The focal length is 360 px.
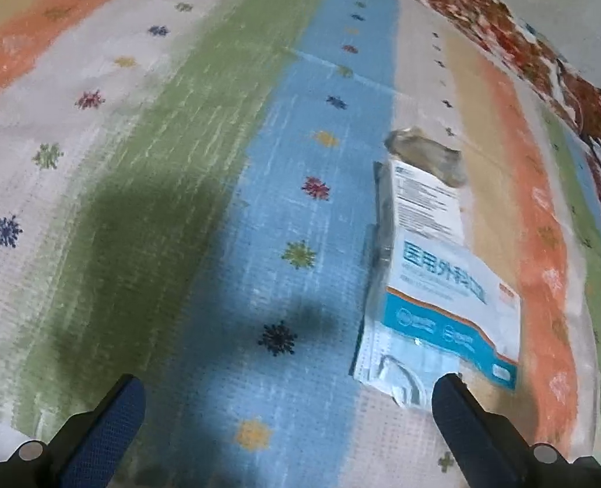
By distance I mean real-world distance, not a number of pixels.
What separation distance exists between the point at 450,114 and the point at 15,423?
0.524m

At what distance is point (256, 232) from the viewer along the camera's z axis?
0.774ft

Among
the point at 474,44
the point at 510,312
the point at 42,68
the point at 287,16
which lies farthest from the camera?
the point at 474,44

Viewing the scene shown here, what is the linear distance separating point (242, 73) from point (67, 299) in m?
0.240

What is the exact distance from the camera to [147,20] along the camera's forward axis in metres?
0.290

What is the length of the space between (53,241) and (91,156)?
0.219ft

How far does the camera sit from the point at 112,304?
18.1 cm

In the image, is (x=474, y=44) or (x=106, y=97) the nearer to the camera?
(x=106, y=97)

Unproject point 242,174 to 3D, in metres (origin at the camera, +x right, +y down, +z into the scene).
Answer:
(-0.041, -0.050, 0.251)

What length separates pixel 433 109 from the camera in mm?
399

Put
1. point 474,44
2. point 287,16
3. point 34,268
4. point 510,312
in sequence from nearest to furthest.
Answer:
1. point 34,268
2. point 510,312
3. point 287,16
4. point 474,44

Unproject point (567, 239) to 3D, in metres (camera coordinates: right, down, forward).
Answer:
(0.410, -0.020, 0.440)

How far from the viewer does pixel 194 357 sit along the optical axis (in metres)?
0.187

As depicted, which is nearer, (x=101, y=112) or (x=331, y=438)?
(x=331, y=438)

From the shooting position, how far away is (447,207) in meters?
0.287

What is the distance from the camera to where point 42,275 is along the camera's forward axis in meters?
0.170

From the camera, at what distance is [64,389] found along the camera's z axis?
15.2 centimetres

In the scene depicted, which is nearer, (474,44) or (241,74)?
(241,74)

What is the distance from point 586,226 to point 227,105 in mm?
633

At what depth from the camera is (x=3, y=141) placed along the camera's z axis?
0.187m

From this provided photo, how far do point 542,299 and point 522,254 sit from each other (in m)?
0.059

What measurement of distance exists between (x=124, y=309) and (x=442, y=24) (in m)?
0.759

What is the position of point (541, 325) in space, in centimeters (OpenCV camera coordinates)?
(26.9, 8.2, 32.6)
